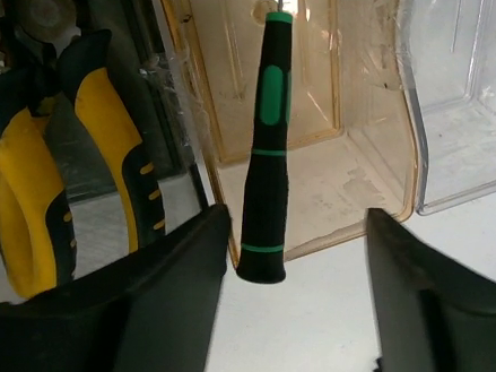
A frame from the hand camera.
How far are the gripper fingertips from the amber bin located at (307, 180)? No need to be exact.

approximately 6cm

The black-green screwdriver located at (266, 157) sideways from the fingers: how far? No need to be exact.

left 1cm

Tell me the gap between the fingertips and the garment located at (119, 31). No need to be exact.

no garment in view

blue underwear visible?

no

